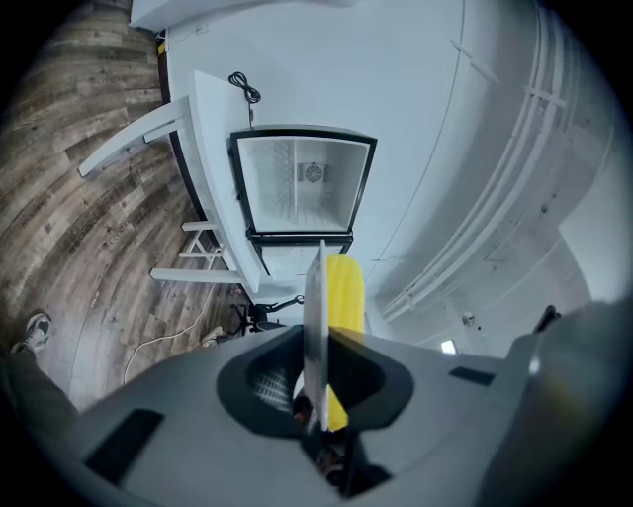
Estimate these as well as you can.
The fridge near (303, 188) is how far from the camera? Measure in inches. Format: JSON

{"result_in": 28.5}

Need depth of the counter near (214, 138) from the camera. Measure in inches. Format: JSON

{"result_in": 11.7}

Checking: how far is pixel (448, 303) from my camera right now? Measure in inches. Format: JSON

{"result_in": 77.9}

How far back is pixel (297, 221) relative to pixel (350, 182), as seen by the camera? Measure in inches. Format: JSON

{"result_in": 4.7}

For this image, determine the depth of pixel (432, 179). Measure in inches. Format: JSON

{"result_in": 45.8}

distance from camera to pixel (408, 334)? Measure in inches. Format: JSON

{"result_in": 95.5}

